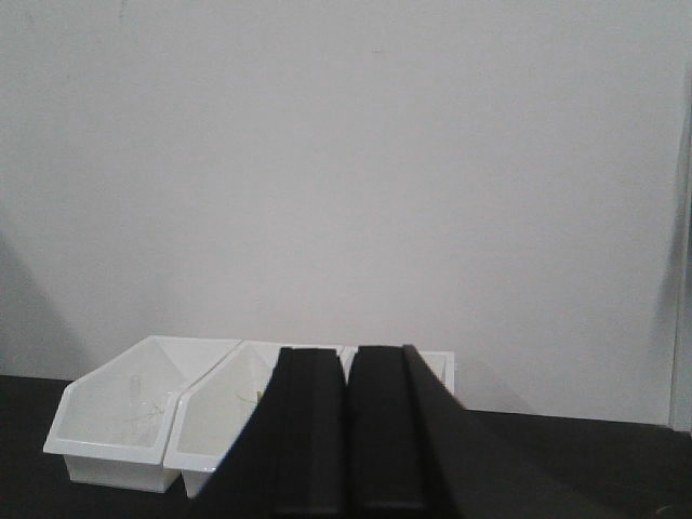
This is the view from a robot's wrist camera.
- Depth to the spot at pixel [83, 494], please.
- 639 mm, roughly.
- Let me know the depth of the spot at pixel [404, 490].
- Maybe 74 mm.
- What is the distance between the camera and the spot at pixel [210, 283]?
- About 871 mm.
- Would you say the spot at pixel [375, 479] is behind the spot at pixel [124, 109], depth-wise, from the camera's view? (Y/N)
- N.
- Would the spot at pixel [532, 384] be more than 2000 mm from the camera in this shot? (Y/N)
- N.
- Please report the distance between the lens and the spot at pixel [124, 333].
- That's 925 mm.
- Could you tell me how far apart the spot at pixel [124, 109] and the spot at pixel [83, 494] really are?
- ~555 mm
